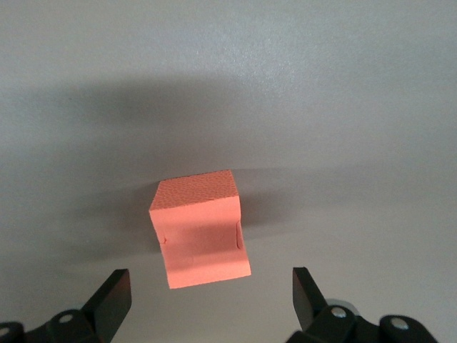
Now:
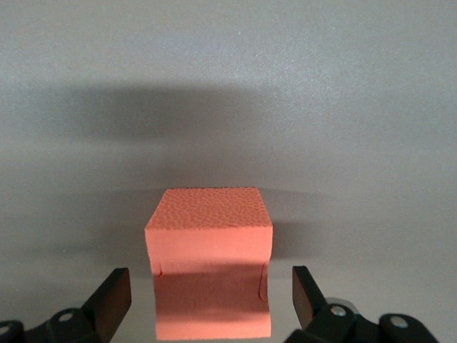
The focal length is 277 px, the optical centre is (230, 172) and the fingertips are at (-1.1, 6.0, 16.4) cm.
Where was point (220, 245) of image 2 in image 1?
[203, 214]
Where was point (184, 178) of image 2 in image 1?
[173, 169]
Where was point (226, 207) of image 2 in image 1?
[206, 187]
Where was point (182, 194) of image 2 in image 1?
[173, 183]
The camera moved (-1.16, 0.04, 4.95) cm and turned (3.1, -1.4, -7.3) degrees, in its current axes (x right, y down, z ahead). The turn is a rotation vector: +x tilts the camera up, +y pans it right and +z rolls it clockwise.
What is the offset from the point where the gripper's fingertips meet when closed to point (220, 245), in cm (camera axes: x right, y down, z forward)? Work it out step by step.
In image 1: (203, 214)
Lens distortion: small
Without the rotation = (203, 214) rotated by (-3.1, 1.4, 7.3) degrees = (203, 226)
Disparity in y = 226 - 245 = -19 px
Pixels from centre = 226 - 172 = 54 px
Depth = (focal length * move down - pixels from centre * move ahead) / disparity = (277 * 0.04 - 54 * 4.95) / (-19) = (11.08 - 267.3) / (-19) = -256.22 / (-19) = 13.5 cm
Right of the camera = (x - centre x) * depth / focal length = (220 - 230) * 13.5 / 277 = -0.5 cm
Down from the camera = (y - centre y) * depth / focal length = (245 - 172) * 13.5 / 277 = 3.6 cm
From the fingertips = (right, down, depth) - fingertips = (-0.5, 3.6, 13.5) - (-1.1, 6.0, 16.4) = (0.6, -2.4, -2.9) cm
Would closing now pinch that exact spot? no
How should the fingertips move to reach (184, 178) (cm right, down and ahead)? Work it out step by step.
In image 1: (173, 169)
Lens distortion: small
Without the rotation = (173, 169) rotated by (-3.1, 1.4, 7.3) degrees = (180, 177)
Disparity in x = 180 - 184 = -4 px, too small to triangulate
Depth ≈ 17.5 cm
Right of the camera = (x - centre x) * depth / focal length = (184 - 230) * 17.5 / 277 = -2.9 cm
Down from the camera = (y - centre y) * depth / focal length = (178 - 172) * 17.5 / 277 = 0.4 cm
From the fingertips = (right, down, depth) - fingertips = (-2.9, 0.4, 17.5) - (-1.1, 6.0, 16.4) = (-1.8, -5.6, 1.1) cm
Would closing now pinch that exact spot? no
